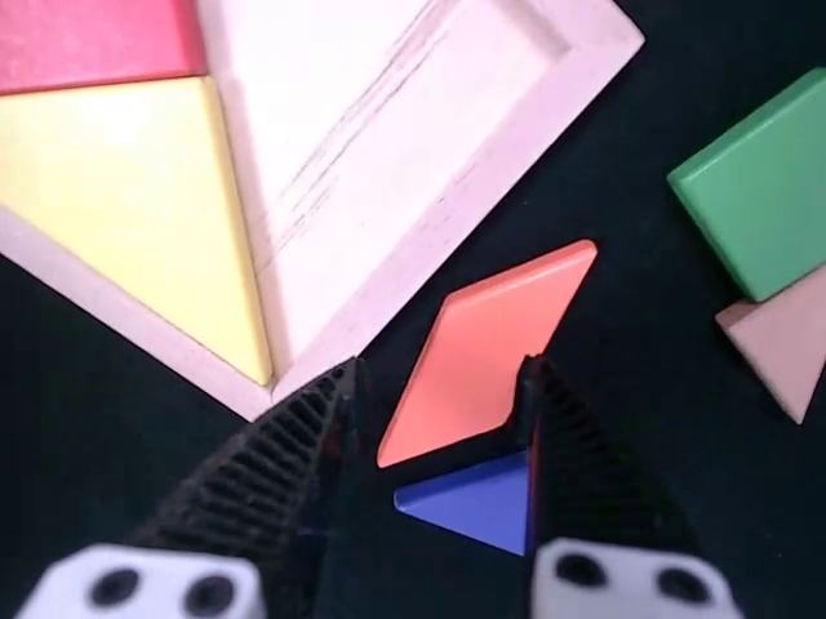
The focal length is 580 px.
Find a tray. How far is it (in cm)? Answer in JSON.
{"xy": [596, 49], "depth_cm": 11.7}
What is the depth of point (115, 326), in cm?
13.7
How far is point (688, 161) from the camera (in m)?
0.126
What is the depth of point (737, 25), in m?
0.119
